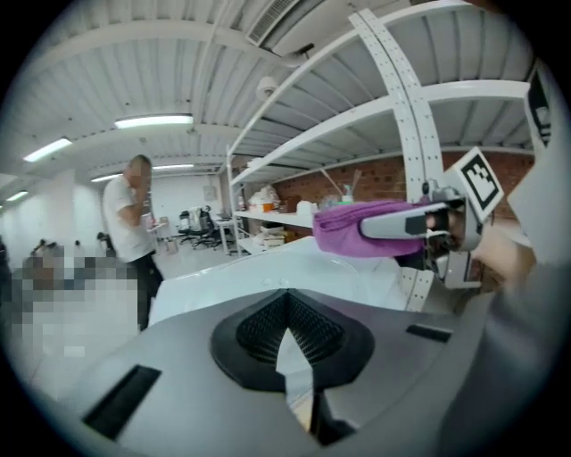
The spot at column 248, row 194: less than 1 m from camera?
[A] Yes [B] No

[B]

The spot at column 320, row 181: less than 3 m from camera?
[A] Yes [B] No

[A]

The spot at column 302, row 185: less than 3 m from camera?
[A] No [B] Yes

[B]

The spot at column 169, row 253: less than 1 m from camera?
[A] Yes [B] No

[B]

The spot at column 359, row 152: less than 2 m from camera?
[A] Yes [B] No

[A]

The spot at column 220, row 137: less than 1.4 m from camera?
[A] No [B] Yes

[A]

